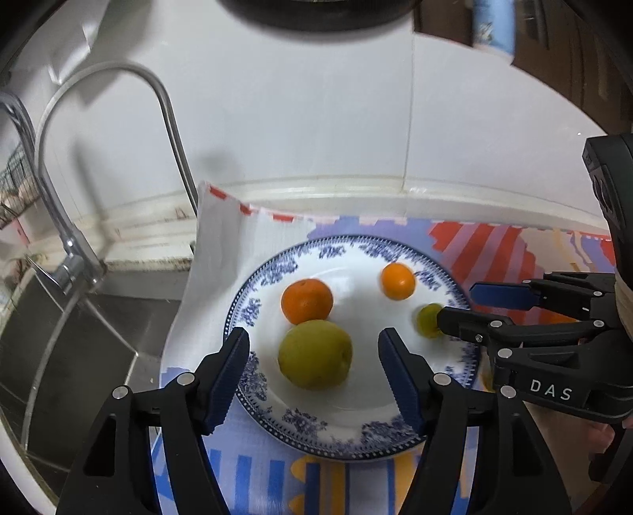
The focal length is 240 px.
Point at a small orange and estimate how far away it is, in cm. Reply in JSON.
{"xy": [308, 299], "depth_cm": 18.6}
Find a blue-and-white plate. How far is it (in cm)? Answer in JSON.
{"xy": [352, 421], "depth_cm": 14.0}
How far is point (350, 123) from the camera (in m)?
0.23
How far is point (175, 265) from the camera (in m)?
0.29
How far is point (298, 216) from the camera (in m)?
0.30
